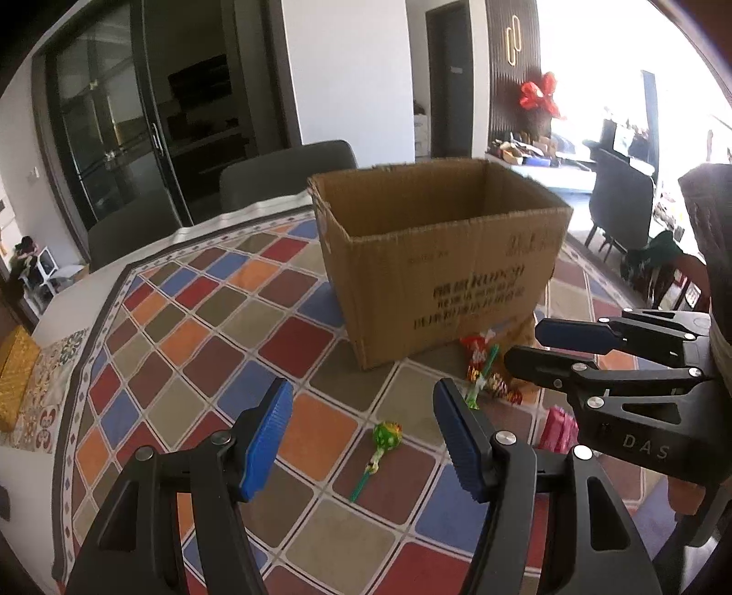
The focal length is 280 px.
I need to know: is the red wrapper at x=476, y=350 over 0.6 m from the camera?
no

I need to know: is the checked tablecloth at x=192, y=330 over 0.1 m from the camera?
yes

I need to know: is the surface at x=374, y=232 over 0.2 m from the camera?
yes

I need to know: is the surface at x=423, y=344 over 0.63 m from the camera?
no

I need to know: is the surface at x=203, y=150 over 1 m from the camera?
yes

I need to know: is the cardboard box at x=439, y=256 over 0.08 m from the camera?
yes

